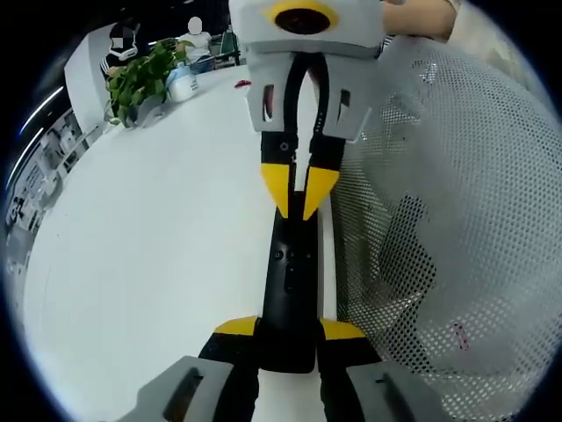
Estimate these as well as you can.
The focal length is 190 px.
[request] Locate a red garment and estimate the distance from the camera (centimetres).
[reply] Not found
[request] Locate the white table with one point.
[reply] (149, 264)
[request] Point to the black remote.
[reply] (291, 281)
